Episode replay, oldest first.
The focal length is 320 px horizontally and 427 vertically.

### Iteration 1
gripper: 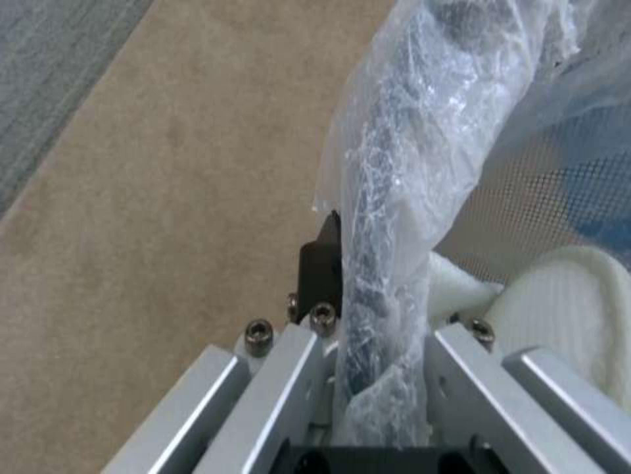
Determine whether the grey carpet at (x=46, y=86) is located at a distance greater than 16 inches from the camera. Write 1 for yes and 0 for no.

1


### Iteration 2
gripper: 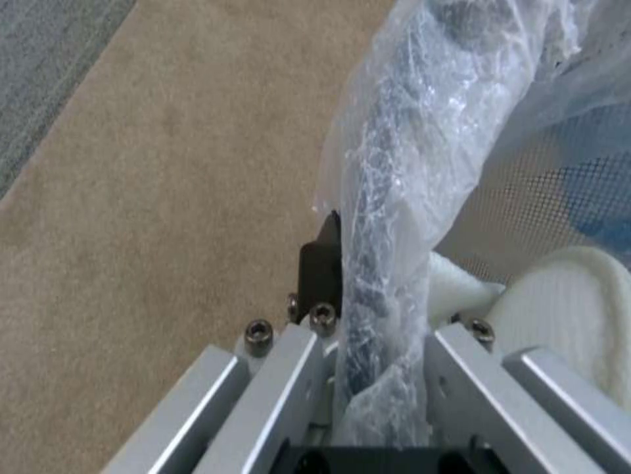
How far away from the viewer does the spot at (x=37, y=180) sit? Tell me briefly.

Approximately 17.5 inches.

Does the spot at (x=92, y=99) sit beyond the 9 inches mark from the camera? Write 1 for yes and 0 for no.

1

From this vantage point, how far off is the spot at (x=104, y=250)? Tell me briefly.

16.6 inches from the camera.

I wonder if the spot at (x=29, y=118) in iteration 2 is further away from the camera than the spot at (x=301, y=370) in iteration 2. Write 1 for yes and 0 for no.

1


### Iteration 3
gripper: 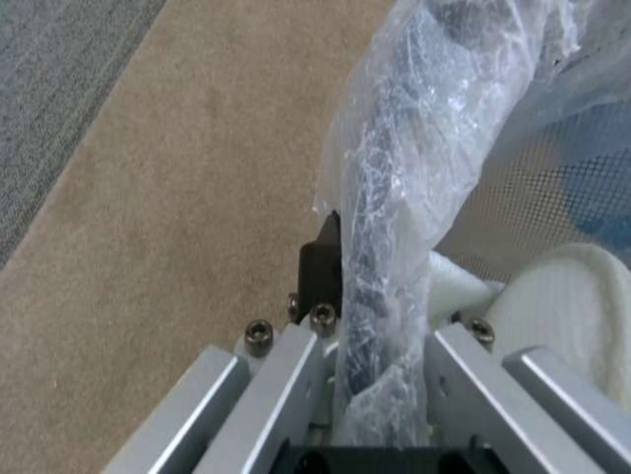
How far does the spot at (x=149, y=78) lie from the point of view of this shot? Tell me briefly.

It's roughly 20.6 inches from the lens.

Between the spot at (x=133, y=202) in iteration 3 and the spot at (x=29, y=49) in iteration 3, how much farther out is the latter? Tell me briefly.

Roughly 2.8 inches.

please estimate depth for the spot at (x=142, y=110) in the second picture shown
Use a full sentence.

The spot at (x=142, y=110) in the second picture shown sits about 20.1 inches away.

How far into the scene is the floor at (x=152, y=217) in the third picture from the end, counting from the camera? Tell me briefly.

Looks like 18.1 inches.

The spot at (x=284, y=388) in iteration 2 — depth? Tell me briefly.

About 3.0 inches.

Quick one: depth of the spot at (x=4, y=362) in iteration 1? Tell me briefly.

Close to 14.5 inches.

